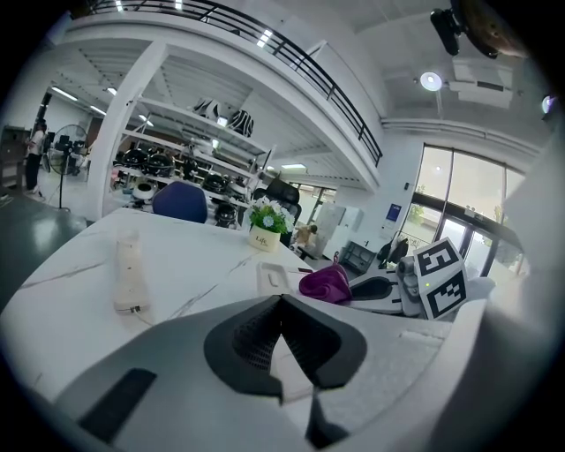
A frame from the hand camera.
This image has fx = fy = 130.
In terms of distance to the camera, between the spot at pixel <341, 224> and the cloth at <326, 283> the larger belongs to the spot at pixel <341, 224>.
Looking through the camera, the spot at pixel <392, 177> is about 2.93 metres away.
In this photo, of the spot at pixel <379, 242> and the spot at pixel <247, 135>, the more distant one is the spot at pixel <379, 242>.
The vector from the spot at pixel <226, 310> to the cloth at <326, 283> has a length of 0.16 metres.
